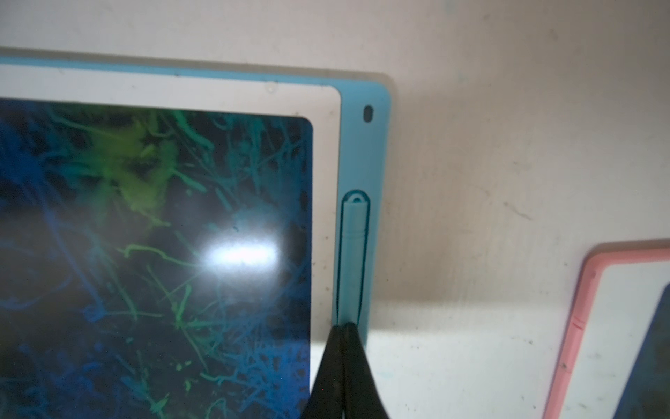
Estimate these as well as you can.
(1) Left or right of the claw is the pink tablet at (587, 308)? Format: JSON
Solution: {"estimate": "right"}
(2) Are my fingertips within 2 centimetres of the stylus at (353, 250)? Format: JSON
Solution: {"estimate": false}
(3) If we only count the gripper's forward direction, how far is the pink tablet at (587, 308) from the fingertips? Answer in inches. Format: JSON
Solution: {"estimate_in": 0.4}
